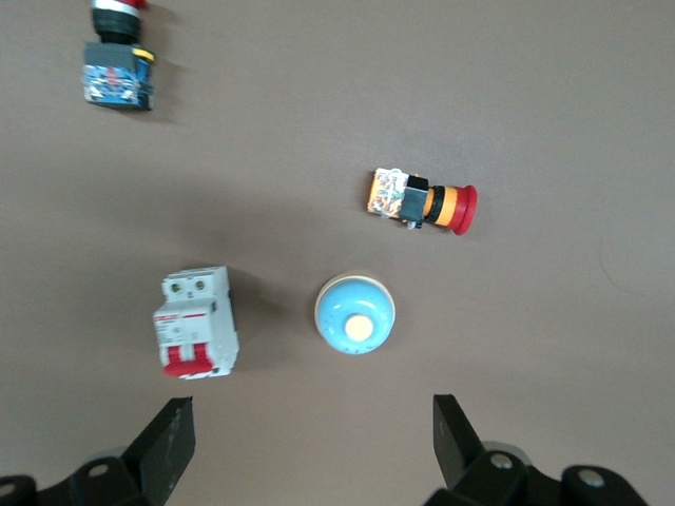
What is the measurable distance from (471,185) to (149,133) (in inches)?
9.65

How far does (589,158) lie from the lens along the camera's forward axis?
322mm

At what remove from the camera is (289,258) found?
32.9 centimetres

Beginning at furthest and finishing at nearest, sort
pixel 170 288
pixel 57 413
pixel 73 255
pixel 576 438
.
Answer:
pixel 576 438, pixel 57 413, pixel 73 255, pixel 170 288

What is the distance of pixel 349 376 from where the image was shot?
348 millimetres

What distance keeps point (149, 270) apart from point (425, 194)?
224 mm

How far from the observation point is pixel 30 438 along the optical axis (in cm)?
34.6

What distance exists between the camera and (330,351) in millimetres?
344

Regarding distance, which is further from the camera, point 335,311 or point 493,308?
point 493,308

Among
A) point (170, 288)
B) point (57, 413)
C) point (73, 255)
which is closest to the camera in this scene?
point (170, 288)

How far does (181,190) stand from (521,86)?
0.897 feet

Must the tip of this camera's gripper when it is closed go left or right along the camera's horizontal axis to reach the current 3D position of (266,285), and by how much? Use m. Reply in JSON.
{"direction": "left", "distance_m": 0.049}

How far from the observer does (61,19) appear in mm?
291

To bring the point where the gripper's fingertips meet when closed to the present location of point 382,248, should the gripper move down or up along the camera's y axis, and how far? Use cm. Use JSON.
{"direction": "up", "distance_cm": 6.5}

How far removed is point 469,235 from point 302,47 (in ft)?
0.64

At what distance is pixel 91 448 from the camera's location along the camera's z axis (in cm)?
35.0

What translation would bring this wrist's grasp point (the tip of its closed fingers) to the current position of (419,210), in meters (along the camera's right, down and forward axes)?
(0.068, -0.092, 0.132)

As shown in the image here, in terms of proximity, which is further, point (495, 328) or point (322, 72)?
point (495, 328)

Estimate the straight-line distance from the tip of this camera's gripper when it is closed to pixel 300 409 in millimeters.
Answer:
203

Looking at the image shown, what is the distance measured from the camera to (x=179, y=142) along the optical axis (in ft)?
1.01

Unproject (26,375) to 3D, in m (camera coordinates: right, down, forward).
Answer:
(-0.261, 0.101, 0.337)

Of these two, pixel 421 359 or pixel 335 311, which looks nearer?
pixel 335 311

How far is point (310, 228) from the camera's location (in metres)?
0.33

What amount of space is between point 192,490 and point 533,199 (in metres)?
0.39

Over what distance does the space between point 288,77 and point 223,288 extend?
16.6 centimetres

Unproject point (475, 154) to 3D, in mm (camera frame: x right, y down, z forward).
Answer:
(106, -79, 319)

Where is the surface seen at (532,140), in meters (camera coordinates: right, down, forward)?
(0.151, -0.089, 0.318)
